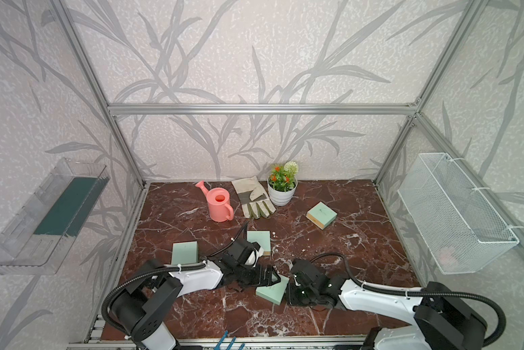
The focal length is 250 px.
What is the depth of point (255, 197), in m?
1.156
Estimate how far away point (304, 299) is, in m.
0.738
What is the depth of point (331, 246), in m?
1.004
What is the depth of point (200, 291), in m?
0.889
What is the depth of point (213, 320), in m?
0.827
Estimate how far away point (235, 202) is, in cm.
115.3
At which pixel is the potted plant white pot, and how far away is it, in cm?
(282, 181), 102.3 cm
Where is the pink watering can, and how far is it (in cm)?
(220, 210), 102.3 cm
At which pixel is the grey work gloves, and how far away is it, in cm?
(255, 204), 112.9 cm
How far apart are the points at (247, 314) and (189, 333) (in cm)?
19.6
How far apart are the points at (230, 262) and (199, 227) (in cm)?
38.9
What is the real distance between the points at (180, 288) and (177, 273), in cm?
4.5
